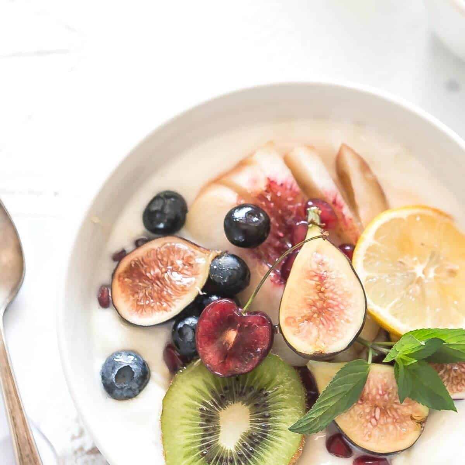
[request] I need the length of the kiwi white core.
[reply] Roughly 1.5 cm at its longest.
[request] I'm curious how wide the blueberry at (124, 374) is.
[reply] 1.6 cm
[request] How wide is the halved cherry at (233, 338), so I know how far to open the claw?
[reply] I'd estimate 2.4 cm.
